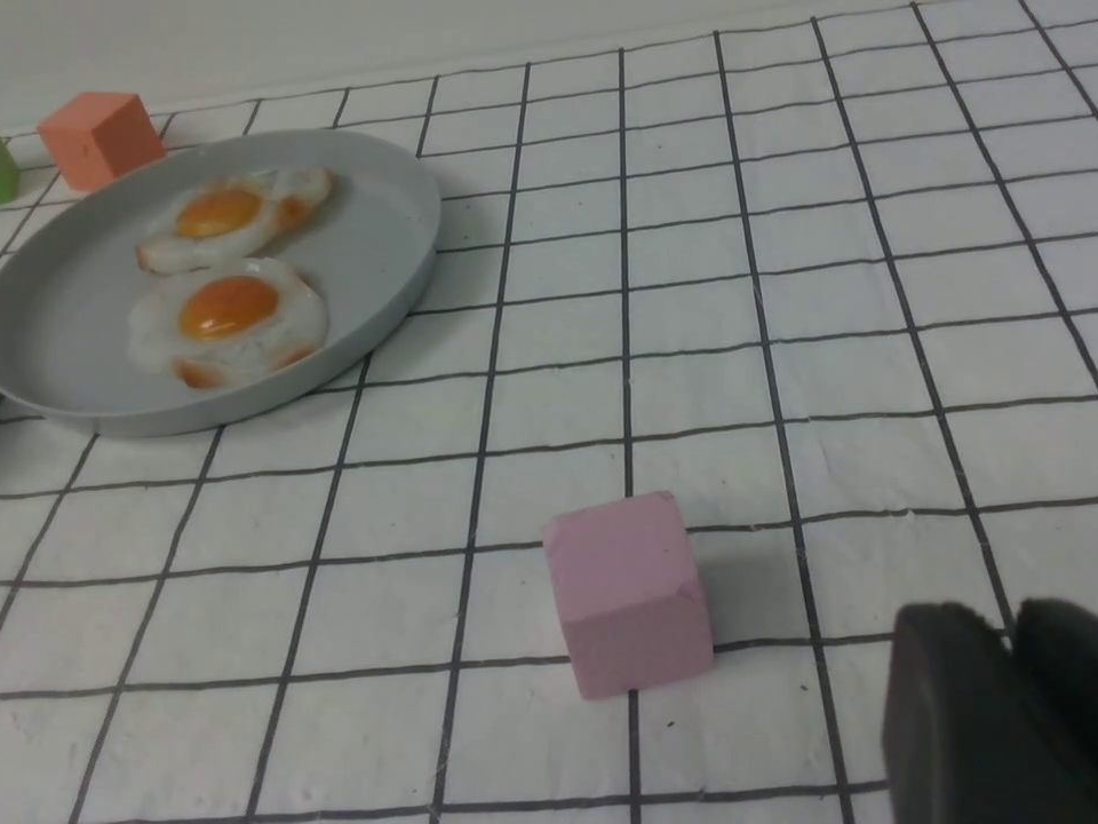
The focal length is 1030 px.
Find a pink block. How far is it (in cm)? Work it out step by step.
Position in the image: (628, 589)
Opposite edges: (606, 504), (652, 687)
Span in pixels = √((652 − 606)² + (687 − 504)²) = 189 px
Physical span ≈ 4.8 cm
Depth = focal length × physical span / span in pixels = 1030 × 4.8 / 189 = 26.2 cm
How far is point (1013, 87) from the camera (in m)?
0.45
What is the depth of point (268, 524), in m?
0.33
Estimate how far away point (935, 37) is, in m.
0.49
